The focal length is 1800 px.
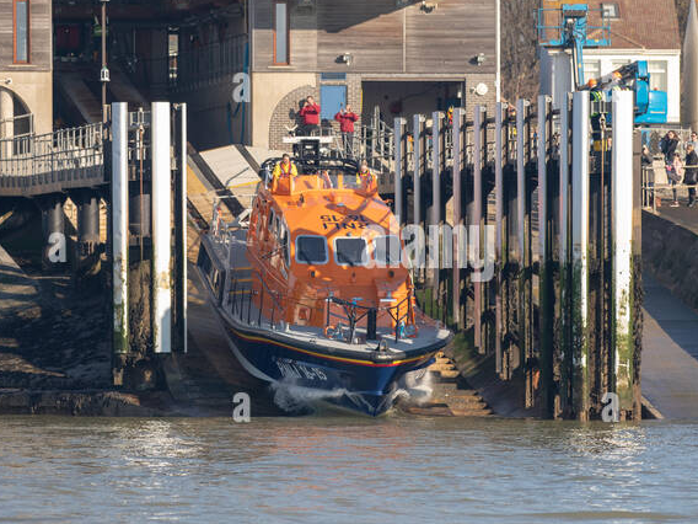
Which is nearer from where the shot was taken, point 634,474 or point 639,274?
point 634,474

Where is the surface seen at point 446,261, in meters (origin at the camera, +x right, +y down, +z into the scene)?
(2.05, -0.01, 37.65)

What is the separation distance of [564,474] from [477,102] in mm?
30074

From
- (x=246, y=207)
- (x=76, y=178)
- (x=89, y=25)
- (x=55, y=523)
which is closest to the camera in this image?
(x=55, y=523)

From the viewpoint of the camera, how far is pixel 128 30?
6157cm

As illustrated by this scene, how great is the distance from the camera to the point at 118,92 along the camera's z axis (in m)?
58.7

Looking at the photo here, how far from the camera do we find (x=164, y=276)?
106 ft

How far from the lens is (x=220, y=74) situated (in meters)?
55.0

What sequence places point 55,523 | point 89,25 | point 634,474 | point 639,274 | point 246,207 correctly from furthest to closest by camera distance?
1. point 89,25
2. point 246,207
3. point 639,274
4. point 634,474
5. point 55,523

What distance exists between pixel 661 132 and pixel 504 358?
1698 inches

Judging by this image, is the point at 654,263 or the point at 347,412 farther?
the point at 654,263

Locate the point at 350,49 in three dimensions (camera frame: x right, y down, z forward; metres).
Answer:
(0.06, -6.04, 51.52)

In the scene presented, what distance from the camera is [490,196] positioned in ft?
117

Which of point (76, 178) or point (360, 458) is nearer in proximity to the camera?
point (360, 458)

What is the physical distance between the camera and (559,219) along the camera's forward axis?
3080 centimetres

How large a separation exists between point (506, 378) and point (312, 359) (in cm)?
464

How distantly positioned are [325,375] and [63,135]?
16.7 metres

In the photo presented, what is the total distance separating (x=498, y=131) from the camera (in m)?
34.5

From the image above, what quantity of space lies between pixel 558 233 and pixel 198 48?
95.3 feet

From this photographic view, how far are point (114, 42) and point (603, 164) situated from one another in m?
34.5

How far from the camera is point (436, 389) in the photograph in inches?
1317

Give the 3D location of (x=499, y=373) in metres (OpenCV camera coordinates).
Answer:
(2.81, 2.07, 33.43)

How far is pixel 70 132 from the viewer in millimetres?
39287
